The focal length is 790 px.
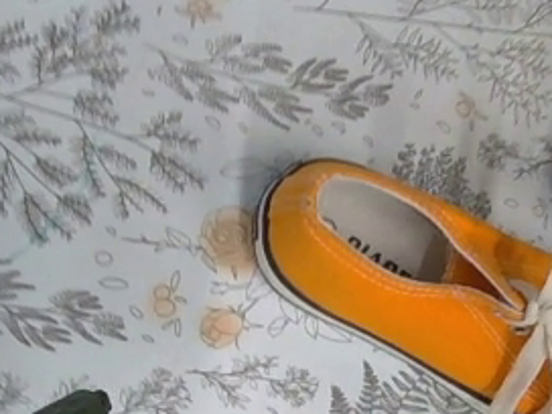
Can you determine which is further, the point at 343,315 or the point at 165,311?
the point at 165,311

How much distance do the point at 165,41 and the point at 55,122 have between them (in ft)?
0.189

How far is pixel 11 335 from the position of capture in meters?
0.324

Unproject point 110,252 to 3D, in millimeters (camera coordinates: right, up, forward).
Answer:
(-68, -20, 337)

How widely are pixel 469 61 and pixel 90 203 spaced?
191 mm

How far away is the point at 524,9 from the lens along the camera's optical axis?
39.9 cm

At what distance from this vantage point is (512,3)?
39.8 cm

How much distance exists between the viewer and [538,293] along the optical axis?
0.311 metres

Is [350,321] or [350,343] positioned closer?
[350,321]

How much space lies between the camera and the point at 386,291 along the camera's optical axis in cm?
30.8

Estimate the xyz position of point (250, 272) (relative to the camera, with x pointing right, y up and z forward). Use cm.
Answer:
(-1.1, -3.0, 35.2)

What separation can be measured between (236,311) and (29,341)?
86 mm

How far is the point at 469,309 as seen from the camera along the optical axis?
312 mm

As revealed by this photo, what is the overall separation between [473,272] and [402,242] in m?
0.041

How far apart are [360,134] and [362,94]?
19 millimetres

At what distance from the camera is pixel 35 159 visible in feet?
1.095

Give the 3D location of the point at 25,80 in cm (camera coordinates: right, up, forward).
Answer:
(-9.9, 4.9, 33.6)

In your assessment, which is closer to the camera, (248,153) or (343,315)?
(343,315)

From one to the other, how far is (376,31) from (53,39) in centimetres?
14.2

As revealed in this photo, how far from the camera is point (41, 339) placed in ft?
1.073

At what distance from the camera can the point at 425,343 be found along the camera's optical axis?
0.318 meters
